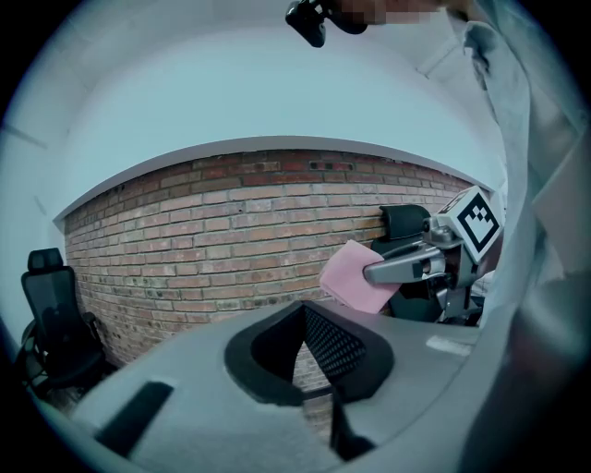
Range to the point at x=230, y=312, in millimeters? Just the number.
541
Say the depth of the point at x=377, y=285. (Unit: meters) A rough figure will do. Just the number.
0.17
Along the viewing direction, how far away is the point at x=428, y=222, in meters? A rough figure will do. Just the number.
0.16
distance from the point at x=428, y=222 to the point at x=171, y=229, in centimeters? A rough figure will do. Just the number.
84
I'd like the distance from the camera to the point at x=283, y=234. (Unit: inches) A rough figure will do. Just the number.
23
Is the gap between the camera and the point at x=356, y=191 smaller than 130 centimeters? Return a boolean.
True
